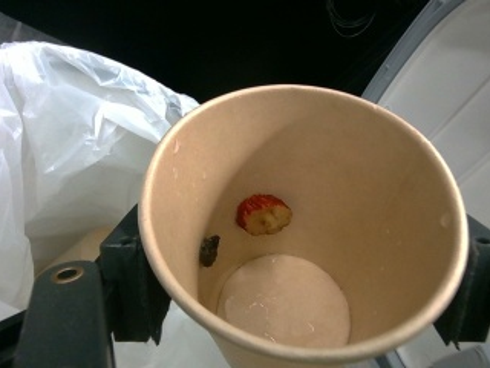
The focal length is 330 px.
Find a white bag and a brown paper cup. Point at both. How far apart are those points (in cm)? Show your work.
White bag: pixel (28, 154), depth ≈ 16.2 cm
Brown paper cup: pixel (363, 177), depth ≈ 10.5 cm
Gap in the image plane ≈ 14.6 cm
Depth gap = 16.2 - 10.5 = 5.7 cm
Straight-line distance = sqrt(gap in the image plane^2 + depth gap^2) = sqrt(14.6^2 + 5.7^2) = 15.7 cm
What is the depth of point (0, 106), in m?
0.141
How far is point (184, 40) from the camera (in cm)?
115.9
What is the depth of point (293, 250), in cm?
16.1
